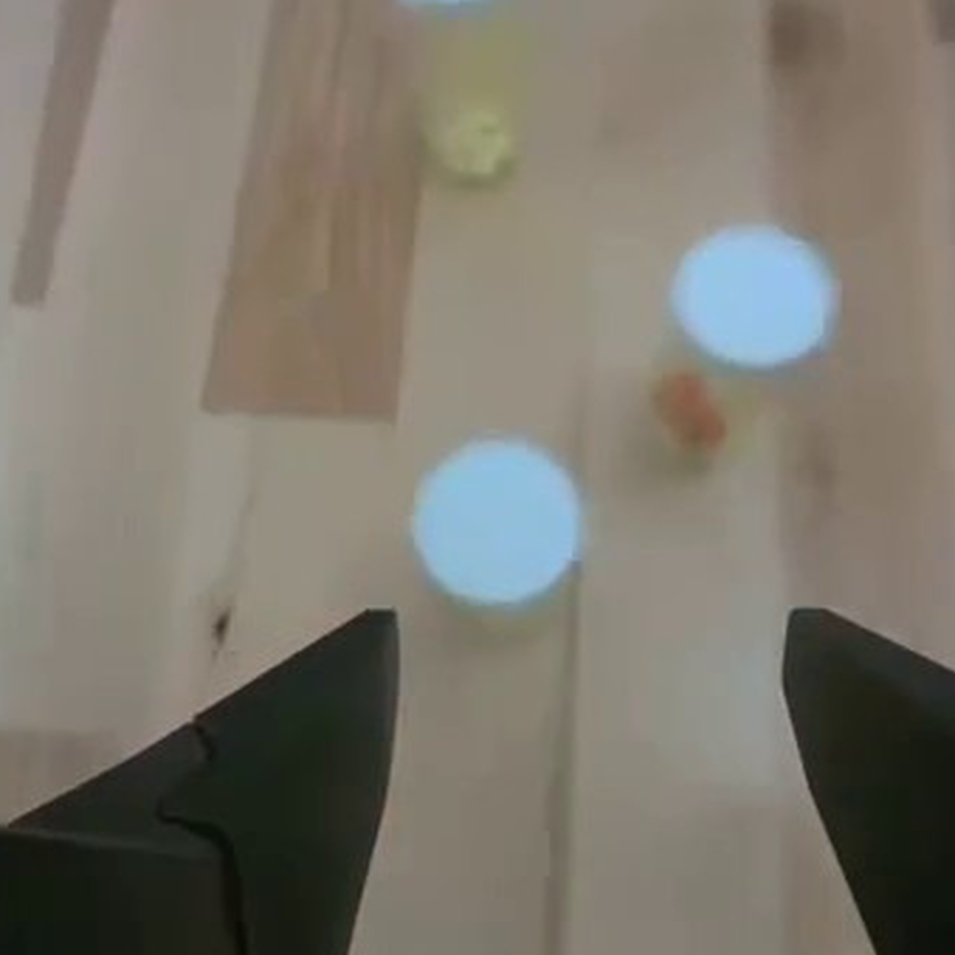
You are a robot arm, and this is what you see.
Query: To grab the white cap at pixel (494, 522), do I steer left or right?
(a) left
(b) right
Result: a
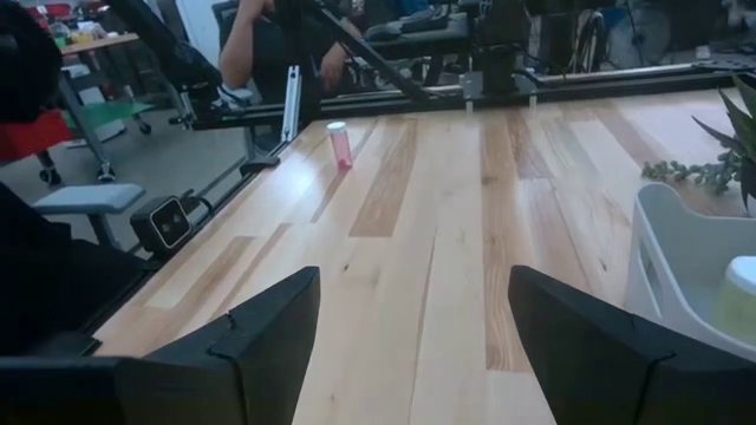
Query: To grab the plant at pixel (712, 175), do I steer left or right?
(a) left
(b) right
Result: b
